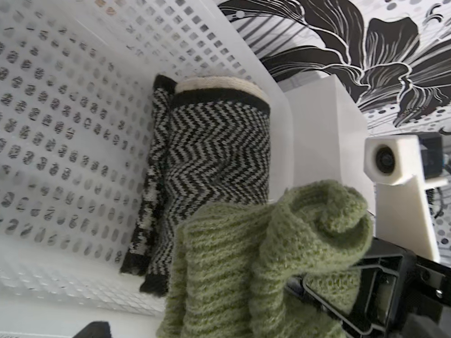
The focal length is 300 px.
<question>Reading the image line by line, starting at the top like a page of text, which of the black-and-white zigzag knit roll at (218, 168) or the scarf at (237, 286) comes later?</question>
<answer>The scarf.</answer>
<question>A horizontal line sweeps down the photo from the top edge. Which of the black-and-white zigzag knit roll at (218, 168) or the scarf at (237, 286) does it touch first?</question>
<answer>The black-and-white zigzag knit roll.</answer>
<question>If the black-and-white zigzag knit roll at (218, 168) and the scarf at (237, 286) swapped places, would the black-and-white zigzag knit roll at (218, 168) look bigger to the camera afterward?</question>
<answer>Yes.</answer>
